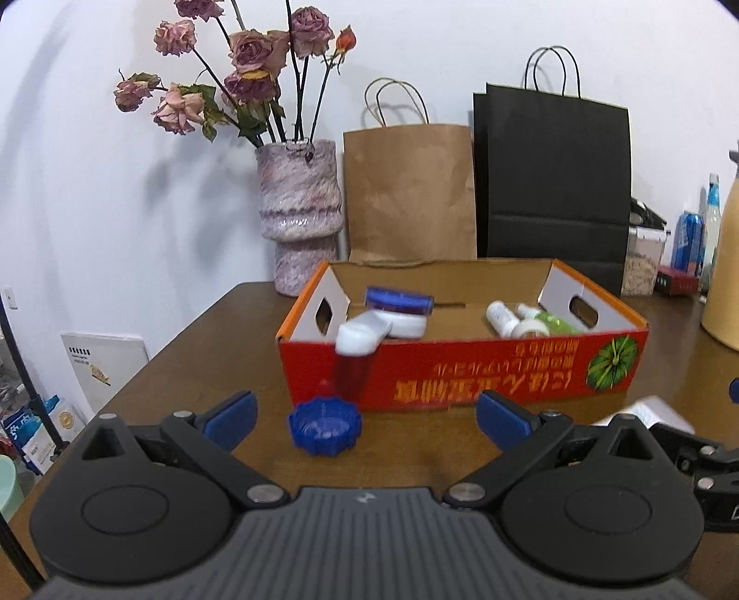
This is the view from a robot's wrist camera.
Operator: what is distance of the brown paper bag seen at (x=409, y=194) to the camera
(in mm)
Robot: 500mm.
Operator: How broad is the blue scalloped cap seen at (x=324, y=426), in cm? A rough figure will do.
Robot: 5cm.
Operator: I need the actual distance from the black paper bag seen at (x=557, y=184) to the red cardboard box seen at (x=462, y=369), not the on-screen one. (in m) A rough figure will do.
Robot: 0.35m.
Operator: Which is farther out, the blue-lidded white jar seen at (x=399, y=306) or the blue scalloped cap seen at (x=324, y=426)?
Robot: The blue-lidded white jar.
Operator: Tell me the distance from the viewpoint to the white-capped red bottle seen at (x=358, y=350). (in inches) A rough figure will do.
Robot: 8in.
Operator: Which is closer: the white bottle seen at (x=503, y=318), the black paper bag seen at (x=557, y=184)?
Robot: The white bottle.
